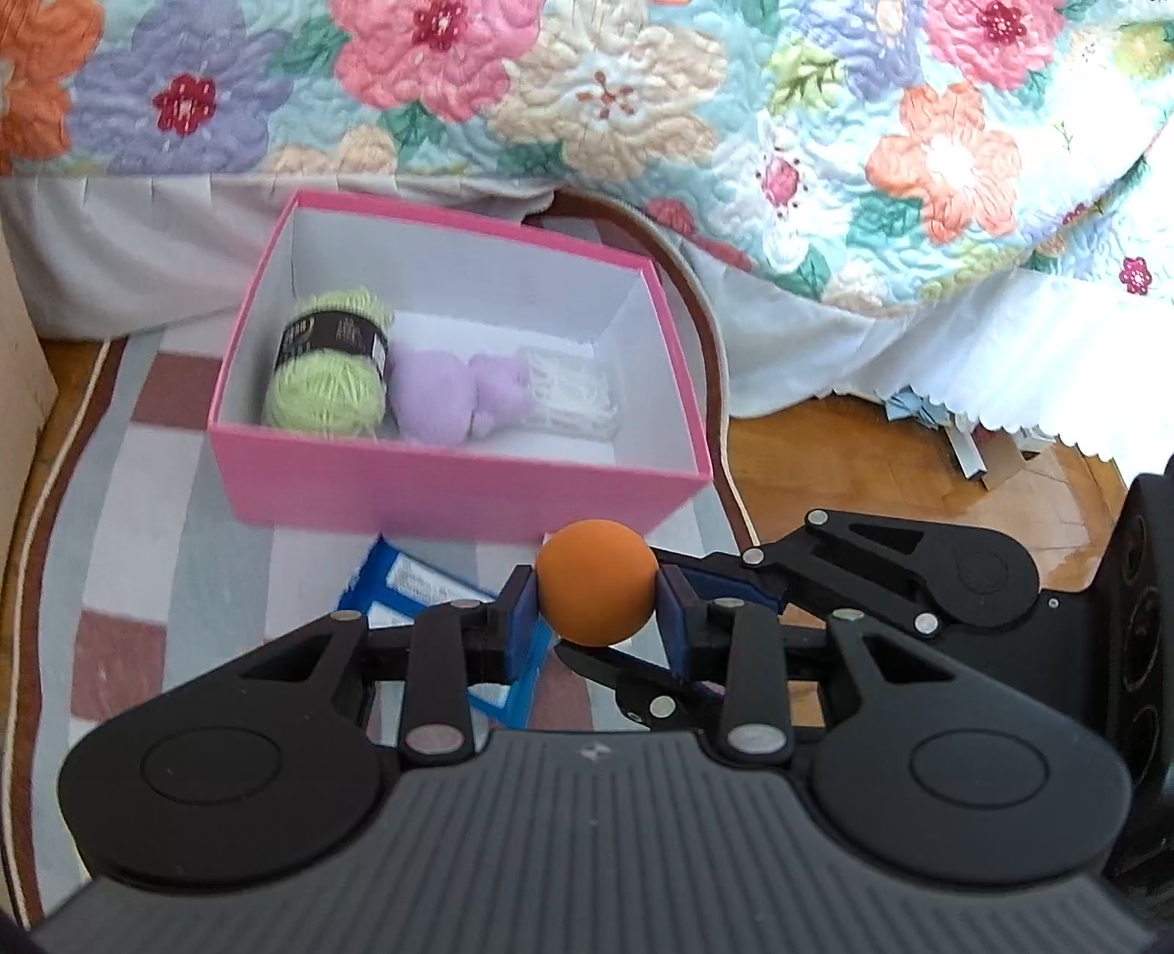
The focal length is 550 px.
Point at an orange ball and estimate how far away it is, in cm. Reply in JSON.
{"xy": [596, 583], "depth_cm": 14.6}
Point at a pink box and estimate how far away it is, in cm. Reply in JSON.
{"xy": [456, 492], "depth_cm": 29.0}
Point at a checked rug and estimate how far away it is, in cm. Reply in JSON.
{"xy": [146, 513], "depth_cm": 26.2}
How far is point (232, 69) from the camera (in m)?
0.232
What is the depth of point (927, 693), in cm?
6.1
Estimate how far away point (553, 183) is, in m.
0.415
